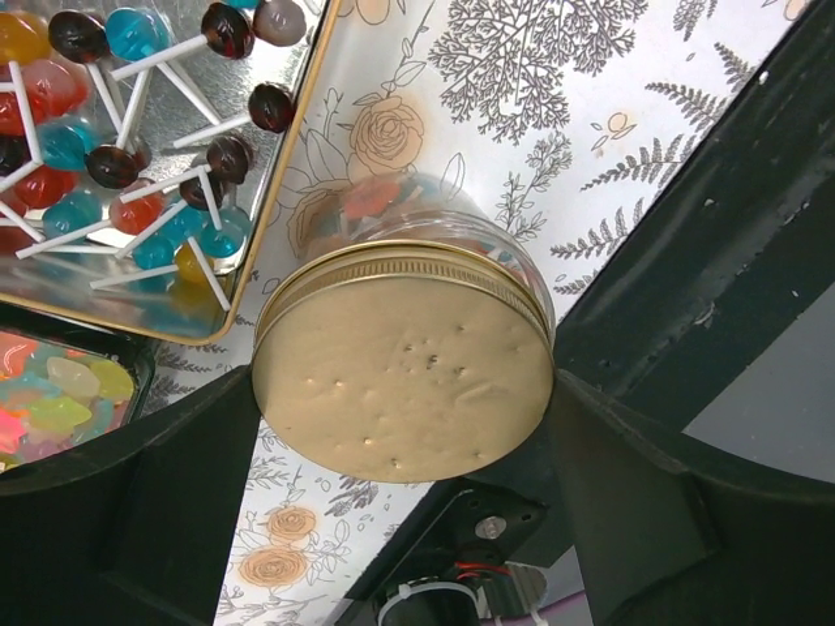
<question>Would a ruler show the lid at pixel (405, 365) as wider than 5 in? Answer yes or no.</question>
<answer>no</answer>
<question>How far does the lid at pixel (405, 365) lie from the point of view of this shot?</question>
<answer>approximately 13.0 cm</answer>
